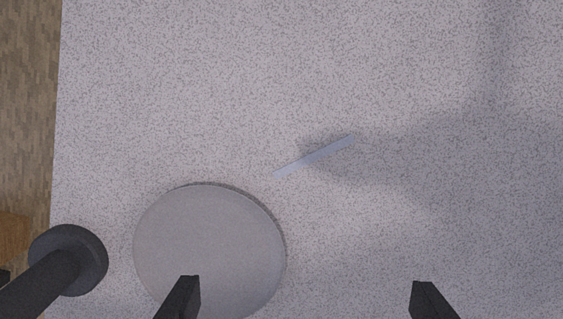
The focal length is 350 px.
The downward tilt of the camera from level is 75°.
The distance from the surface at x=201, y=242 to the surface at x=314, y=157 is 16.9 cm.
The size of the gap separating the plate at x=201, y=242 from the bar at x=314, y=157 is 3.5 cm.
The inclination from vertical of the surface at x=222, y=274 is 90°.
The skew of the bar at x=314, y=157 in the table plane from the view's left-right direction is 27°.
